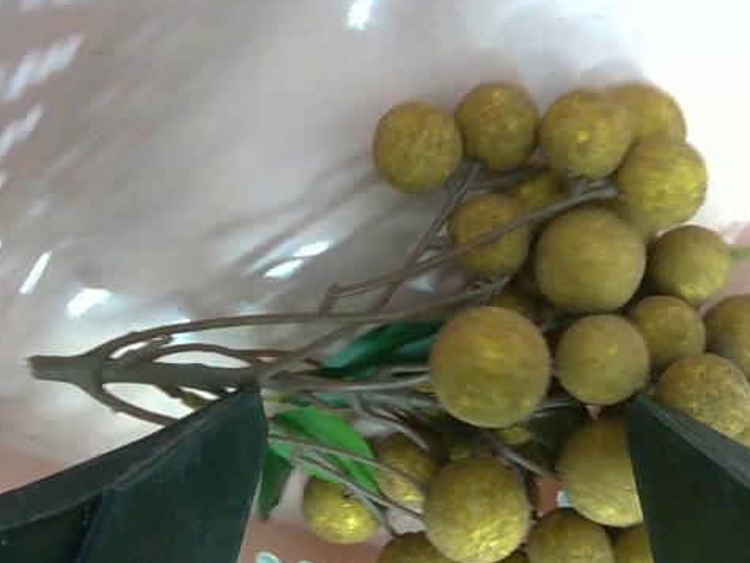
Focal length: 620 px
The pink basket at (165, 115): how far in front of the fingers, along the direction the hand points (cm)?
4.4 cm
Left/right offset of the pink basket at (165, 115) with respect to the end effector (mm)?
left by 63 mm
